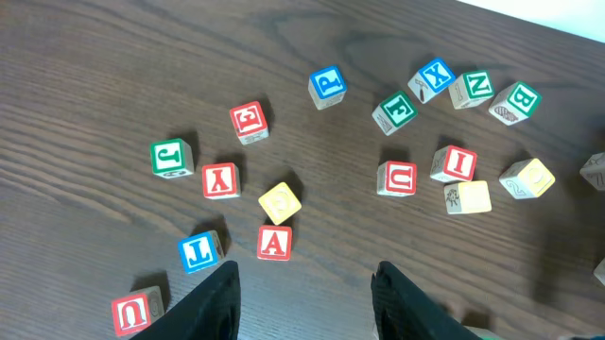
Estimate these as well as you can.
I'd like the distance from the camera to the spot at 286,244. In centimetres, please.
It's about 28.0 centimetres away.

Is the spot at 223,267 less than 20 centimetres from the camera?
yes

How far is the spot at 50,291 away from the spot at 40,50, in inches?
roughly 9.9 inches

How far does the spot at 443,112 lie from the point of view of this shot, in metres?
The camera is 0.341 metres from the spot at 443,112.

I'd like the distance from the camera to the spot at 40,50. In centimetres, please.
It's about 32.8 centimetres away.

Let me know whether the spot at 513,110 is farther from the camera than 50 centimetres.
no

